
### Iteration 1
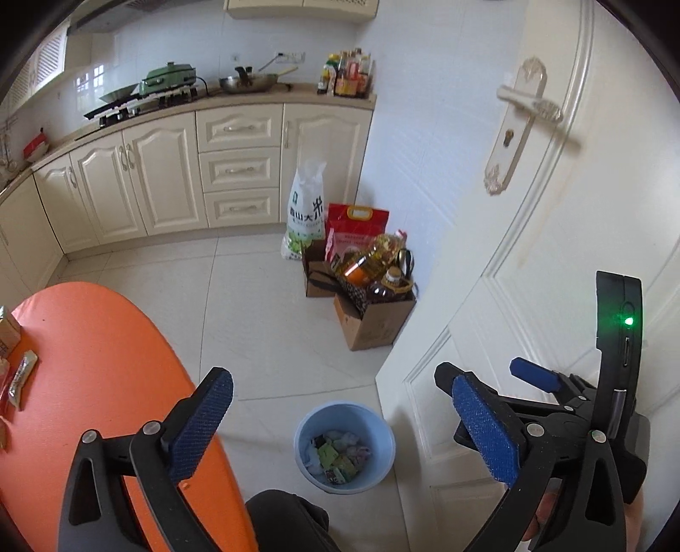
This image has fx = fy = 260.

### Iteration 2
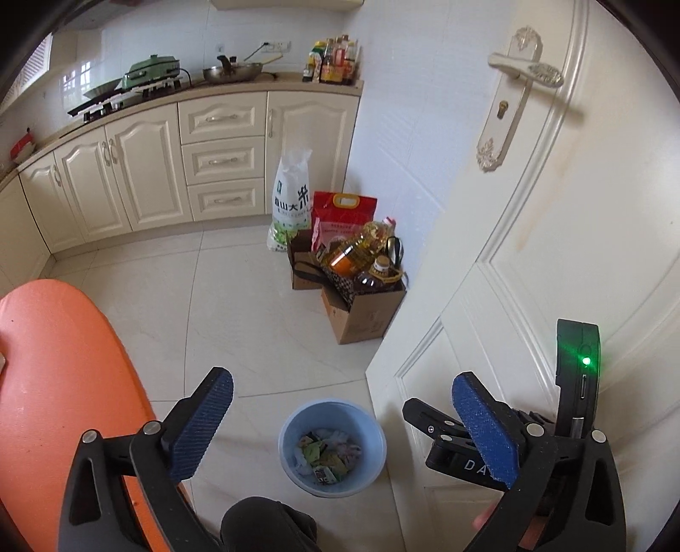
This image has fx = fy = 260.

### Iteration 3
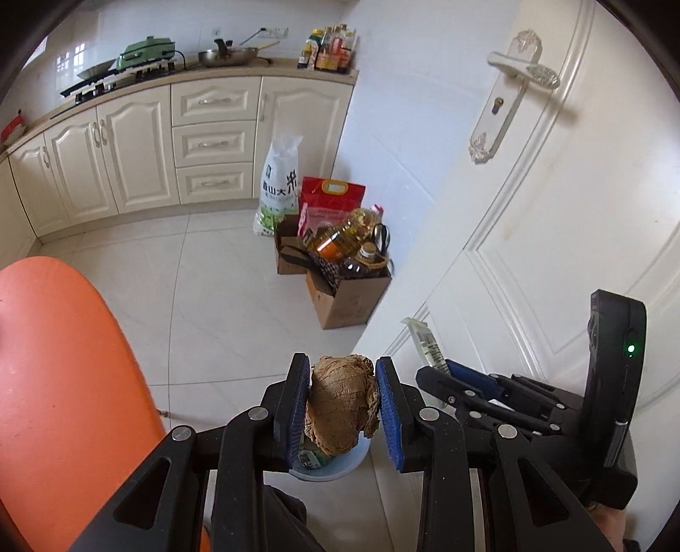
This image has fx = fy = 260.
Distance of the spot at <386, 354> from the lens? Approx. 71.6 cm.
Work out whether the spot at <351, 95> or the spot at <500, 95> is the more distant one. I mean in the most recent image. The spot at <351, 95>.
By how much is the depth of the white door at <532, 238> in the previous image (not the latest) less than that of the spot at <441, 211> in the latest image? 19.5 cm.
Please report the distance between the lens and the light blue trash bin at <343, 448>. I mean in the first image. Approx. 76.3 cm.
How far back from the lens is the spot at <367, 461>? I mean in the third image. Approx. 79.2 cm.
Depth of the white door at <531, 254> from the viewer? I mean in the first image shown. Approx. 31.5 cm.
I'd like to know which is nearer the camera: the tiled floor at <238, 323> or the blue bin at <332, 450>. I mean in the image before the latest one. The blue bin.
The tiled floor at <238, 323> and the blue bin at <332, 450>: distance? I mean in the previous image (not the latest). Approx. 62.0 cm.
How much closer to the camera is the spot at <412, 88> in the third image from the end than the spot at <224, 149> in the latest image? 34.7 cm.
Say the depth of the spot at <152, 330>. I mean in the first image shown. Approx. 22.6 cm.
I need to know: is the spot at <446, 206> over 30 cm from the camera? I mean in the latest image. Yep.
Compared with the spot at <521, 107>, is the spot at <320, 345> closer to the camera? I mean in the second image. Nope.
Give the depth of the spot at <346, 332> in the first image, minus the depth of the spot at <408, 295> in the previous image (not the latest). 51.6 cm.
